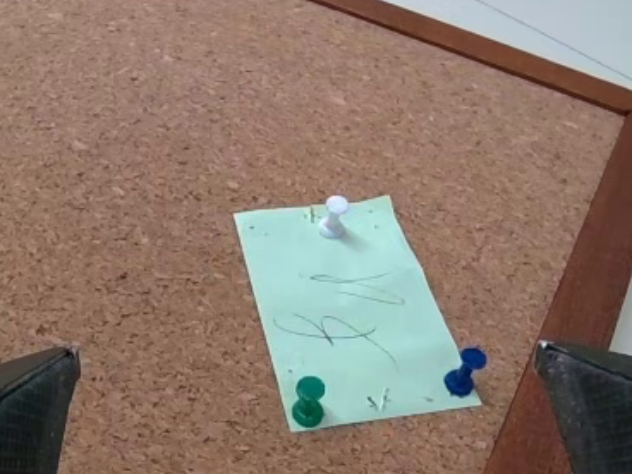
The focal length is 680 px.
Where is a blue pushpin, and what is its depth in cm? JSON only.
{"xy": [466, 373], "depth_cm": 17.0}
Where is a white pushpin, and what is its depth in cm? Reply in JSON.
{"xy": [335, 213], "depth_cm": 19.8}
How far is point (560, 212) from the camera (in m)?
0.222
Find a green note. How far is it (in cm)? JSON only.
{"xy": [349, 311], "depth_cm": 18.7}
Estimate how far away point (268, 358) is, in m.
0.175
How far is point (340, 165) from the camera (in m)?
0.227
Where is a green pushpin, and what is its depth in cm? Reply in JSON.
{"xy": [311, 402], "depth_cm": 16.2}
